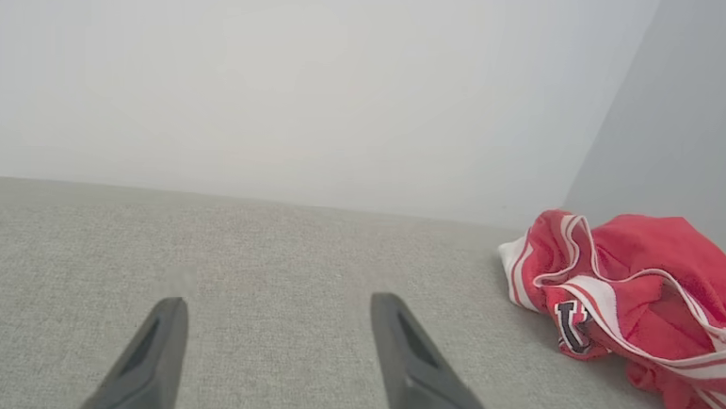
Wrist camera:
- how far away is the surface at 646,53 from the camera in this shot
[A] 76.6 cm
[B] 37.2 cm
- [A]
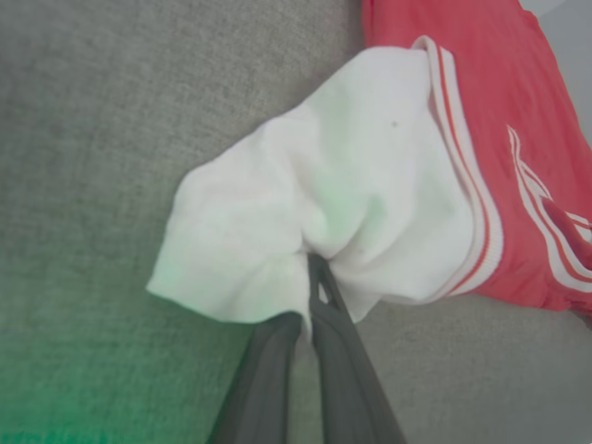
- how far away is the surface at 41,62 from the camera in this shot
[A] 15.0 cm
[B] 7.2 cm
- [B]
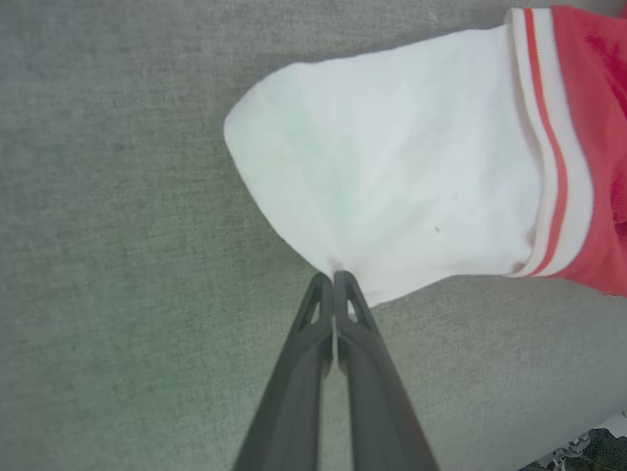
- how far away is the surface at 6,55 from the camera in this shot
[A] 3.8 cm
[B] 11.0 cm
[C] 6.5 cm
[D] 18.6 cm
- [B]
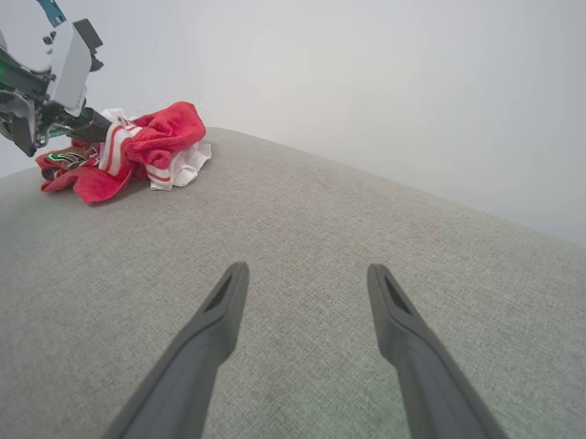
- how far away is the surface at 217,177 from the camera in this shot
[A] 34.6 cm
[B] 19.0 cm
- [A]
